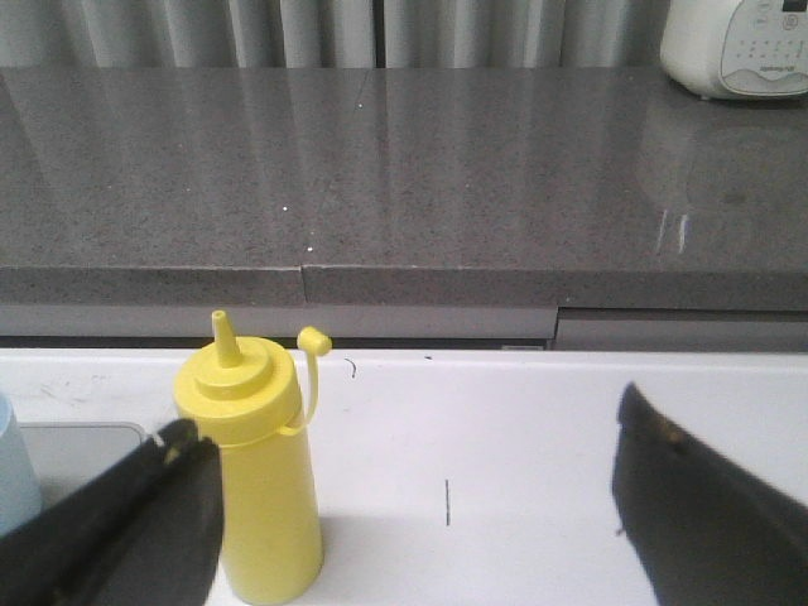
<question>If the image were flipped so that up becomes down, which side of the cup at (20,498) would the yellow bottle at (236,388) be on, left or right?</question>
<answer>right</answer>
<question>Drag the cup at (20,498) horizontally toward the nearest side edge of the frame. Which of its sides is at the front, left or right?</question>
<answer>left</answer>
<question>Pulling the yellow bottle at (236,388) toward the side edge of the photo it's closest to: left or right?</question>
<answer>left</answer>
